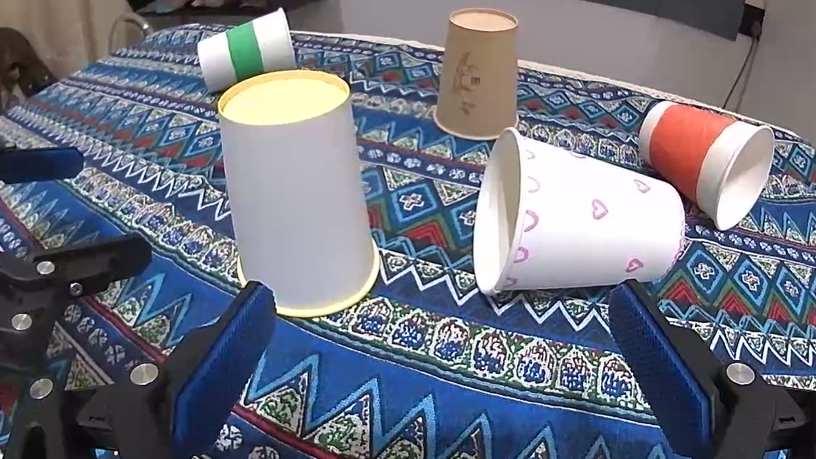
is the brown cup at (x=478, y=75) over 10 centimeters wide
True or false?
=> false
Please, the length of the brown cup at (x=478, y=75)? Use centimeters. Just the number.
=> 10.1
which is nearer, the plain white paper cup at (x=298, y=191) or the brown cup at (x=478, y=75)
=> plain white paper cup
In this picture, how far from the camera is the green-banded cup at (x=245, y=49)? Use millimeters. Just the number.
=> 353
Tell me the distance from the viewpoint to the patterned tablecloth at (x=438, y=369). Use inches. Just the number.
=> 6.3
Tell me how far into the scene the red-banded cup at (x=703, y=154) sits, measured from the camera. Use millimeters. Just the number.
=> 236
